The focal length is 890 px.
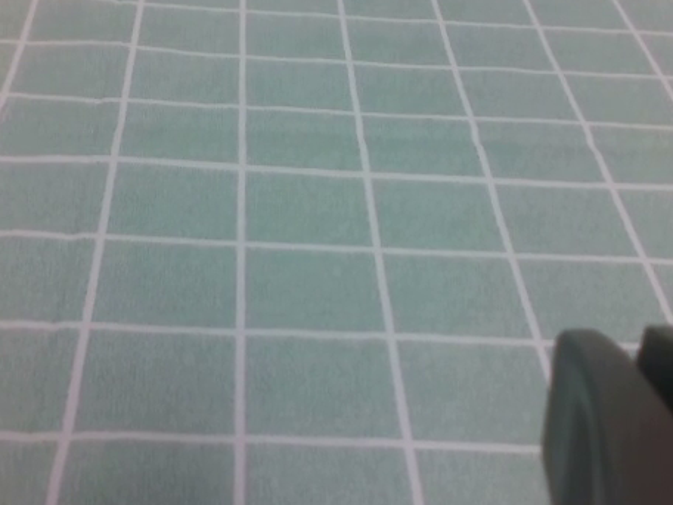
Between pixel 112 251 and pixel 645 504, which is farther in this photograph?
pixel 112 251

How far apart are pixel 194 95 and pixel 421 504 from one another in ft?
0.67

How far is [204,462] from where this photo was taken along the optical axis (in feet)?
0.82

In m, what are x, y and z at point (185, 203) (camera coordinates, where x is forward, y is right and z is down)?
(0.328, -0.056, -0.018)

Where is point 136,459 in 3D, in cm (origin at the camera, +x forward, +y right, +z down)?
(24.9, -5.6, 5.8)

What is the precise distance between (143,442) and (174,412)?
1.3 cm

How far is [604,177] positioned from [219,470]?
0.20 m

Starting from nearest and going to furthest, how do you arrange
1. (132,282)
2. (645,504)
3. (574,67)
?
(645,504)
(132,282)
(574,67)

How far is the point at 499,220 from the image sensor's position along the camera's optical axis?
1.120 ft

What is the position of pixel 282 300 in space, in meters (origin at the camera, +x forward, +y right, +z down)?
(0.299, -0.018, 0.016)

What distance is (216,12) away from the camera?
0.43 metres

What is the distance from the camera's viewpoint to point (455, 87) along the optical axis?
404mm

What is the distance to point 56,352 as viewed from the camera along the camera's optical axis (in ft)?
0.89

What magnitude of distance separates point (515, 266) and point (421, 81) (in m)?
0.12

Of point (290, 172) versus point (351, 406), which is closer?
point (351, 406)

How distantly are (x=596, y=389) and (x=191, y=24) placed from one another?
35.0 cm

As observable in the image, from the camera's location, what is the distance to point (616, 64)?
0.43m

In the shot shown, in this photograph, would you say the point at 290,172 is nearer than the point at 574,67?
Yes

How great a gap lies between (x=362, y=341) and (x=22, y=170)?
5.69 inches

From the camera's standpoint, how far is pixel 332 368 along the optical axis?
0.921 feet

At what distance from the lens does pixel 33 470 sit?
0.798 feet

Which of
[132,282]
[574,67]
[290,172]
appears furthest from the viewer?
[574,67]

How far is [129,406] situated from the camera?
261mm
